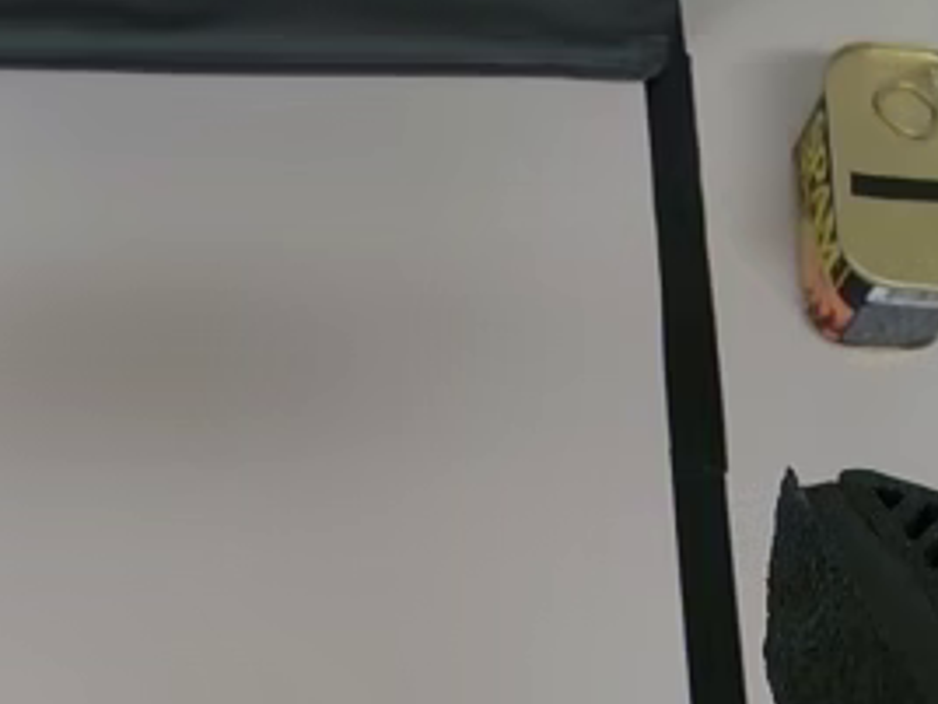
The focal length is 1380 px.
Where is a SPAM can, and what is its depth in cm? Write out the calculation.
Position in the image: (897, 166)
Edge pixels: (891, 48), (907, 349)
Apparent span = √((907 - 891)² + (349 - 48)²) = 301 px
Real span ≈ 10.8 cm
Distance = focal length × real span / apparent span = 1380 × 10.8 / 301 = 49.5 cm
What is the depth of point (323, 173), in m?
0.518
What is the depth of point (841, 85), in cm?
48.2
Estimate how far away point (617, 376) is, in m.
0.486
